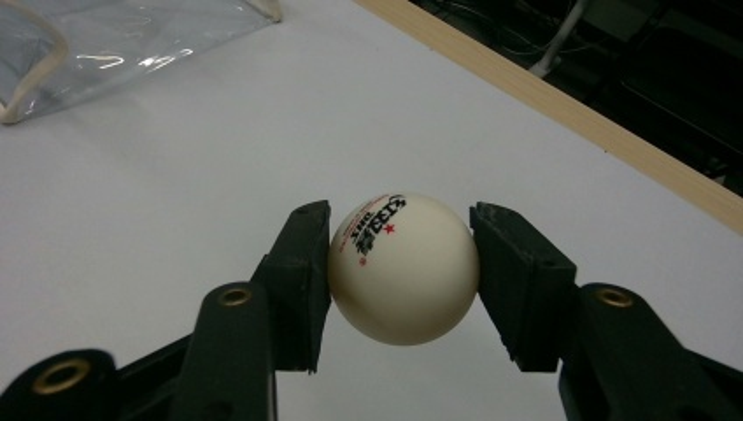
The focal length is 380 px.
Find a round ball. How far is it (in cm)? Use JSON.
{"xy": [405, 267], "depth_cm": 8.5}
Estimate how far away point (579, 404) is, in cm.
6.5
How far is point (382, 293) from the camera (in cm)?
8.5
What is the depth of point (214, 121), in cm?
29.5
